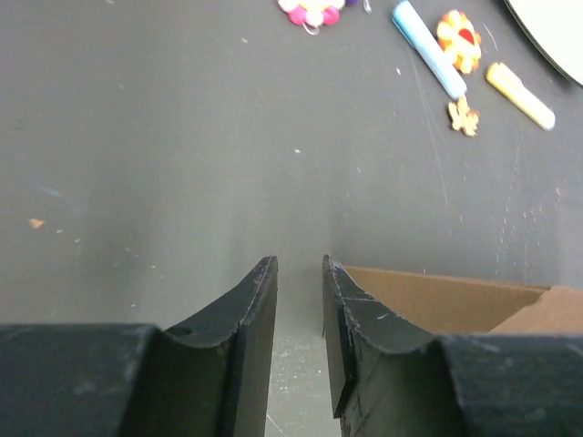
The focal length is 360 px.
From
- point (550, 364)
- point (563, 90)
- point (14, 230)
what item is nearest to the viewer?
point (550, 364)

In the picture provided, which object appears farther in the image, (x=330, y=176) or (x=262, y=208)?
(x=330, y=176)

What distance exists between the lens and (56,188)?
23.4cm

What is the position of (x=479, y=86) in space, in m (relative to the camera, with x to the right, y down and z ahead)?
(0.222, -0.161, 0.426)

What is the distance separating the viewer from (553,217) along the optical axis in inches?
17.45

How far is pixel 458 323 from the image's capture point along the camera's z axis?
0.555ft

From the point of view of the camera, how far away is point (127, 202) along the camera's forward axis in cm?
25.0

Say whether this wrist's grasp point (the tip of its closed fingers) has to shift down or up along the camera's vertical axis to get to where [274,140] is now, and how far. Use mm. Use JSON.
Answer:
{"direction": "up", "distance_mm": 86}

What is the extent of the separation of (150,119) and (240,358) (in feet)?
0.797

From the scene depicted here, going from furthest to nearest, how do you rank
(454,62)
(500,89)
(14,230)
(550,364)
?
1. (500,89)
2. (454,62)
3. (14,230)
4. (550,364)

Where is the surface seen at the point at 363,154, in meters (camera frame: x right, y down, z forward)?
(0.064, -0.062, 0.339)

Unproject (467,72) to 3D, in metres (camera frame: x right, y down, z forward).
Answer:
(0.200, -0.171, 0.411)

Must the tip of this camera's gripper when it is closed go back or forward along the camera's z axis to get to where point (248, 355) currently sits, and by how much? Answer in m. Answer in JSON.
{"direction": "back", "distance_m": 0.074}

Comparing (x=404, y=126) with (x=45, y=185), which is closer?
(x=45, y=185)

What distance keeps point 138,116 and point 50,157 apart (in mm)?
64

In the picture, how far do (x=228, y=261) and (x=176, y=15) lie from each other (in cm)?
20.5

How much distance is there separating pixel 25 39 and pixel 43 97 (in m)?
0.042

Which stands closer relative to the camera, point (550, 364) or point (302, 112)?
point (550, 364)

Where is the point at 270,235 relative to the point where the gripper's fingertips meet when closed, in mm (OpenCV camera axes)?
(-22, -6, 139)

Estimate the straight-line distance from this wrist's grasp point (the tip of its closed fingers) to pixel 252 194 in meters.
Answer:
0.149

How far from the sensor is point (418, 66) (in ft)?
1.278

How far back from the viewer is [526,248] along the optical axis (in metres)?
0.413

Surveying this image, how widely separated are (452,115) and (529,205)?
15.2 cm

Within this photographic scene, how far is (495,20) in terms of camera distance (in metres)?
0.462

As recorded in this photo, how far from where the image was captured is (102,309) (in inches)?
9.16

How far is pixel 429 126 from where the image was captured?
38.1cm

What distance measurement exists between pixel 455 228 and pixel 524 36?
1.036 feet
